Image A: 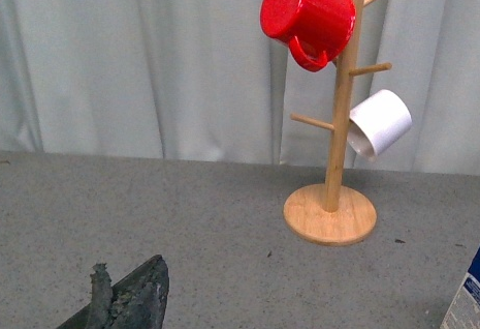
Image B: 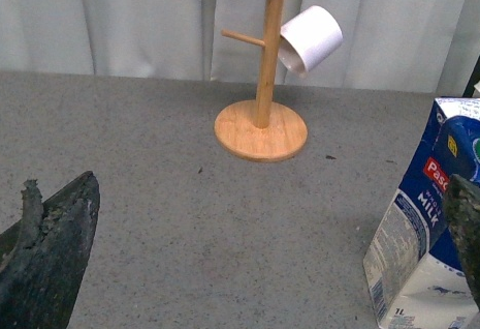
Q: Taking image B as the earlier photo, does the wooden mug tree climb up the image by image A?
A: no
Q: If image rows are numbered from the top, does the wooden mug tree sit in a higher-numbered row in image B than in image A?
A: no
